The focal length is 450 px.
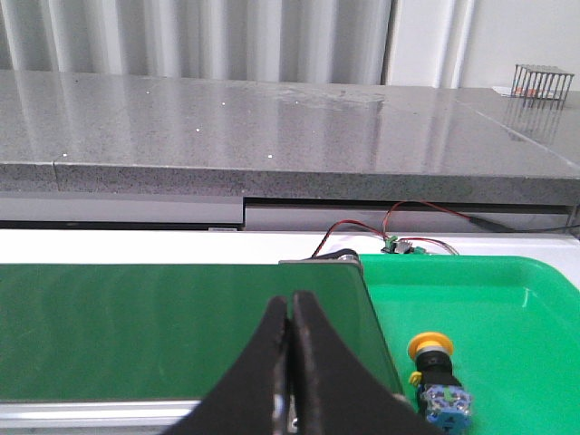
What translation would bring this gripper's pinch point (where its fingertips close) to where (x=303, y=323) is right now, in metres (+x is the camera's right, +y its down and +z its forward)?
(0.000, -0.008, -0.023)

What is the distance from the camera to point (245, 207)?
599mm

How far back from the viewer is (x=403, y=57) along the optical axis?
43.80 inches

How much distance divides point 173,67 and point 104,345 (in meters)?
0.895

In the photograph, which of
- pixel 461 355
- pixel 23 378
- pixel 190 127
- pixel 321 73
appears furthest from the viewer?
pixel 321 73

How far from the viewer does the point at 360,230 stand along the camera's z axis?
2.010 feet

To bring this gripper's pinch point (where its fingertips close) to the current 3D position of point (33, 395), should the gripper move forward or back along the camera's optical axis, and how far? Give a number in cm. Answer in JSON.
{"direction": "forward", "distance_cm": 15.9}

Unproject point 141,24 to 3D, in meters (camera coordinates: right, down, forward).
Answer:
(-0.344, -0.433, 1.066)

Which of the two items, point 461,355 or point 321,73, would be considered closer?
point 461,355

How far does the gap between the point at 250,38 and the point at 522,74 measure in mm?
647

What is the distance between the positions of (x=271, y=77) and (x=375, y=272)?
733mm

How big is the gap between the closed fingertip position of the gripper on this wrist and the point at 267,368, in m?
0.040

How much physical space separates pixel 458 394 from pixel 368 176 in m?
0.293

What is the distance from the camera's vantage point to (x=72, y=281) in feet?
1.236

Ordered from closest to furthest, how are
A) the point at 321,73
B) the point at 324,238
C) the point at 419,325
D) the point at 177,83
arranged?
the point at 419,325 → the point at 324,238 → the point at 177,83 → the point at 321,73

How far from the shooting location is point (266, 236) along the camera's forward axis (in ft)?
1.947

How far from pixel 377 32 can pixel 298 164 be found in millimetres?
652

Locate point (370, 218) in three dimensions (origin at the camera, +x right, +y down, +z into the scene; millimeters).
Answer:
(113, 16, 609)

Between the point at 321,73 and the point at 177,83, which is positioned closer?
the point at 177,83

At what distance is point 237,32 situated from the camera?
107.4 centimetres

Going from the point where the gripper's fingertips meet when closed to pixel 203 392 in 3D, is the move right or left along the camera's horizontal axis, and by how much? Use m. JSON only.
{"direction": "left", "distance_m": 0.056}

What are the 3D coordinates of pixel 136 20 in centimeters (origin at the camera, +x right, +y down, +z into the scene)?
(-35.3, -43.6, 105.2)

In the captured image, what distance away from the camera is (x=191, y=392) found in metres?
0.282

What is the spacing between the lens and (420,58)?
3.654 feet

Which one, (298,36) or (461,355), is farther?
(298,36)

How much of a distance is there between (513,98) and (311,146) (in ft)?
2.086

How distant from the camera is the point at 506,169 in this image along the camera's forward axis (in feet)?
1.959
